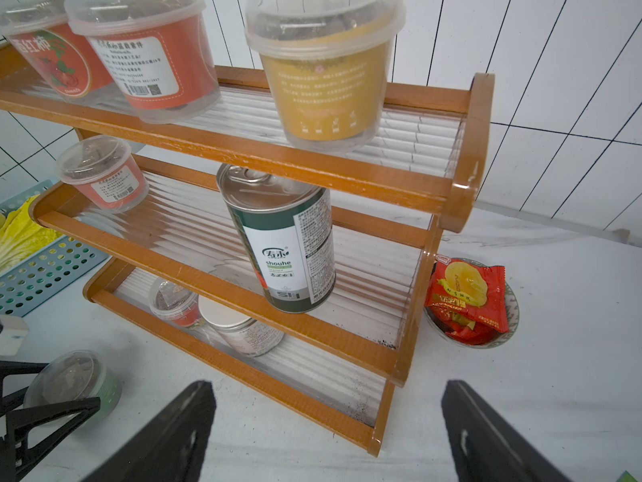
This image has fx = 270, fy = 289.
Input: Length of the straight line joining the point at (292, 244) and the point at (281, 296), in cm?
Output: 6.5
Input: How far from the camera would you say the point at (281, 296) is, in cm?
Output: 23.2
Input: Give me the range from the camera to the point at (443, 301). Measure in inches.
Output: 13.4
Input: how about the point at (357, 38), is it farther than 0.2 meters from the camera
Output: nope
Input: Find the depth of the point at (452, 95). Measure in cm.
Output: 18.0
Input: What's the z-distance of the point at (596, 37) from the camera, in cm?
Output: 30.7
